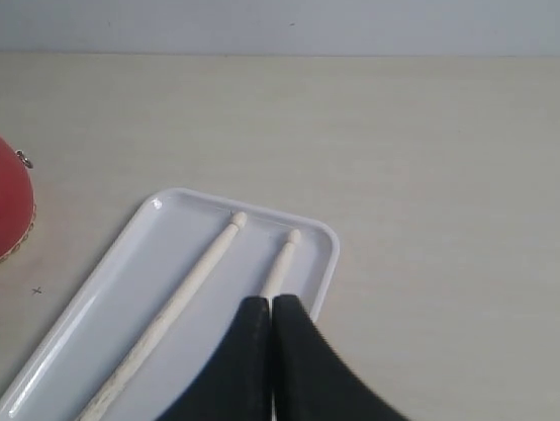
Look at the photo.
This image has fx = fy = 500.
distance camera to point <12, 292>	42.2 cm
point <83, 69> distance from lens	66.1 cm
camera-to-point <78, 60> distance	67.7 cm
point <352, 299> camera range	40.5 cm
estimated depth of point <543, 352>	36.9 cm
point <109, 239> vs point <298, 69> nearer	point <109, 239>
